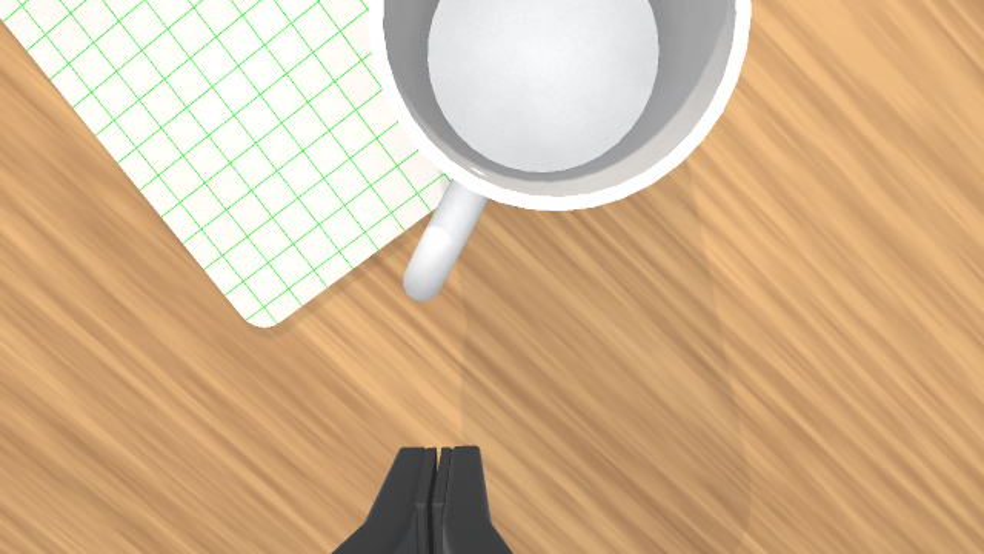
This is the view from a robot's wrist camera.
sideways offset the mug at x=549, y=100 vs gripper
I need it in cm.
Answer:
Should be 2.7 cm right.
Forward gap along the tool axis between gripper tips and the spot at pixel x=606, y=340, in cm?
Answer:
Approximately 13.1 cm.
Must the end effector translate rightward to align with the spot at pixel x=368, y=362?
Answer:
no
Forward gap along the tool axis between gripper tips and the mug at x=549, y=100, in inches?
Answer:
About 4.9 in.
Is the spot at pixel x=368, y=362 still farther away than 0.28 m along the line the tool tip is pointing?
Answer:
no
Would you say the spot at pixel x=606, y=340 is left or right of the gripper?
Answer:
That's right.
